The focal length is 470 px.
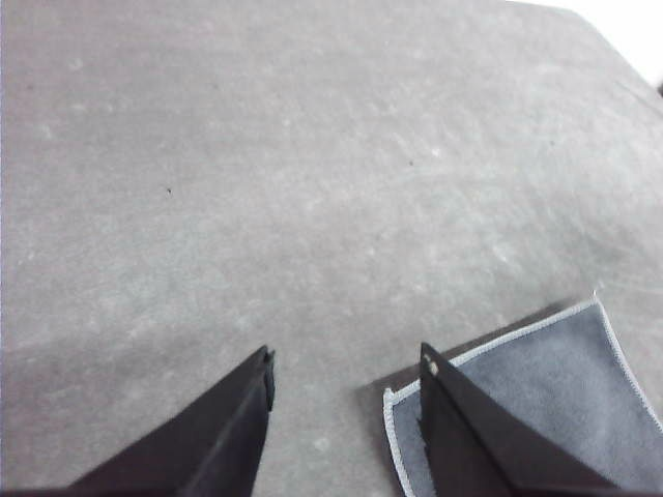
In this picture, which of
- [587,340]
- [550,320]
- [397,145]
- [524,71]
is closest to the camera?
[550,320]

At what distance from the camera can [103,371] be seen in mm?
263

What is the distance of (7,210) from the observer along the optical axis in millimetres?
291

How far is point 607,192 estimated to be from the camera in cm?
58.1

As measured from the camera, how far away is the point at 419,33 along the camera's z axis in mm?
622

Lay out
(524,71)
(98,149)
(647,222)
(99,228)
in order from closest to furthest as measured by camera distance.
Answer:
1. (99,228)
2. (98,149)
3. (647,222)
4. (524,71)

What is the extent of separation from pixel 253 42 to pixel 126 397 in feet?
1.182

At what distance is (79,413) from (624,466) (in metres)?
0.382

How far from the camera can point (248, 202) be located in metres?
0.364

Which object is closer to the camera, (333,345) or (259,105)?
(333,345)

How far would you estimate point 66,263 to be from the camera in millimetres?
288

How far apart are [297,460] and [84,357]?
0.439 ft

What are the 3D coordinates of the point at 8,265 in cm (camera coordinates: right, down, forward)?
(-19.5, 1.0, 27.4)

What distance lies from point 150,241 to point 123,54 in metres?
0.189

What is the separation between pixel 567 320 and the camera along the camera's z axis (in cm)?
41.0

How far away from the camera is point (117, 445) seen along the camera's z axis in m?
0.247

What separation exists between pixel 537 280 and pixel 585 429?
13.4 cm

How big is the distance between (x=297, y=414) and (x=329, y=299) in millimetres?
86

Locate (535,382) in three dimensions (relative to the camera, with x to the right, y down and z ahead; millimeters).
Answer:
(151, 107, 375)

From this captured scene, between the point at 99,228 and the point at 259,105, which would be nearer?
the point at 99,228

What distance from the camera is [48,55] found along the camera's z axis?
36.8cm

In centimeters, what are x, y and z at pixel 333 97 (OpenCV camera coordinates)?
(-1.2, -15.2, 47.6)
